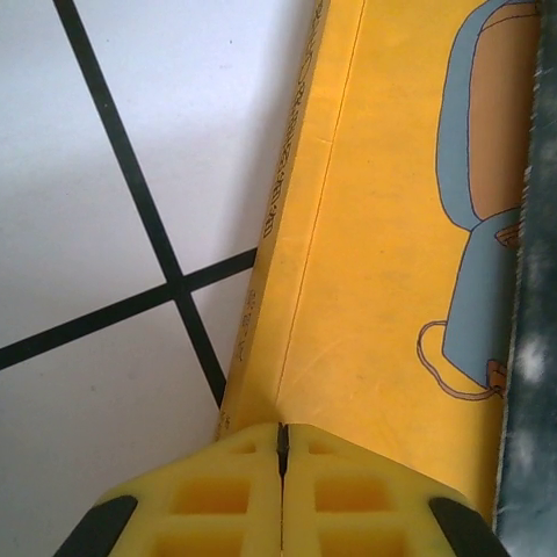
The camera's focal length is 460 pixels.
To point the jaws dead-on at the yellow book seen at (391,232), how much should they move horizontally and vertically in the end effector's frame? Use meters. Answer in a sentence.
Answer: The in-plane displacement from the gripper axis to the yellow book seen at (391,232) amounts to 0.026 meters to the right and 0.035 meters up.
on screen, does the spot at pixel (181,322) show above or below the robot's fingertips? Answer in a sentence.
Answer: In the camera image, the spot at pixel (181,322) is above the robot's fingertips.
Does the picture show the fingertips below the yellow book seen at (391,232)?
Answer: Yes.
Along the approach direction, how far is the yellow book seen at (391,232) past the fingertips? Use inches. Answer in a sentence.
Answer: For the fingertips to be even with the yellow book seen at (391,232), the arm must advance 1.3 inches.
